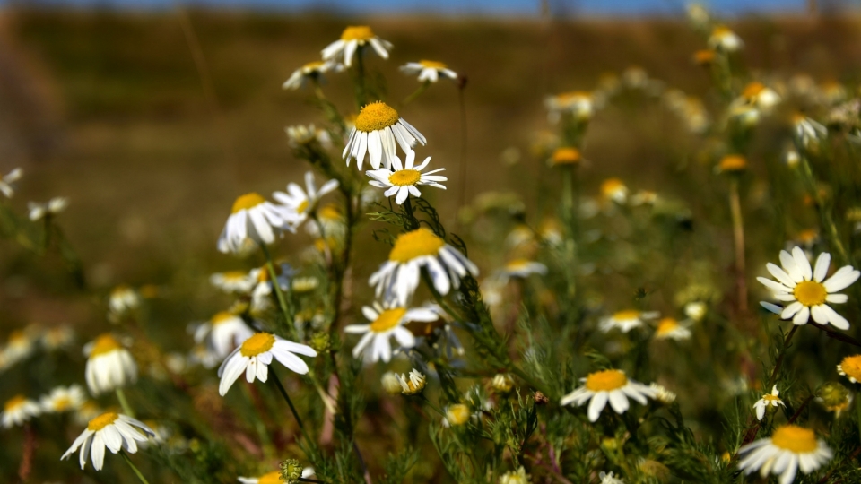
Tip to tip, the yellow disc floret @ (415, 246) measures about 0.5in.
The yellow disc floret @ (415, 246) sits 8.2in from the camera.
